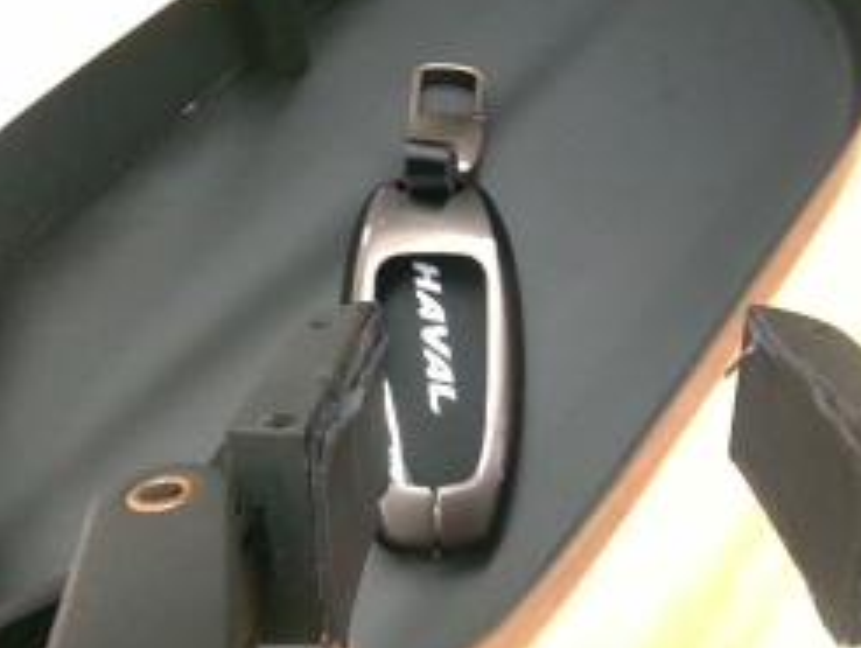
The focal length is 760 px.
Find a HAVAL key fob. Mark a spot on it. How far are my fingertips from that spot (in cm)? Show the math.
Where the fingertips would meet: at (548, 342), depth ≈ 10.8 cm
HAVAL key fob: at (428, 260), depth ≈ 17.8 cm
Ahead = object depth - fingertip depth = 17.8 - 10.8 = 7.0 cm
Right of the fingertips ≈ -2.5 cm
Down from the fingertips ≈ -2.2 cm
Total distance = sqrt(ahead^2 + right^2 + down^2) = sqrt(7.0^2 + (-2.5)^2 + (-2.2)^2) = 7.8 cm
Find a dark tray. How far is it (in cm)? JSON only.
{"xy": [120, 253], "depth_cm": 18.9}
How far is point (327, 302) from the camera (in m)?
0.189
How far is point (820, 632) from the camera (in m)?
0.167
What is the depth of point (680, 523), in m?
0.174
